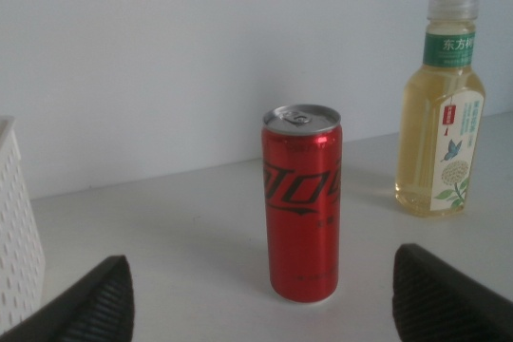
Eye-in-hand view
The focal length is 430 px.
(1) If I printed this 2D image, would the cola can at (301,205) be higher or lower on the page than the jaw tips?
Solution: Higher
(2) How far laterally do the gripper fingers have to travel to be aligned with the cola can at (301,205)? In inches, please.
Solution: Right: 1.2 inches
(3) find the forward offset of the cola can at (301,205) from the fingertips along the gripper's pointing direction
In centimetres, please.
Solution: 16.7 centimetres
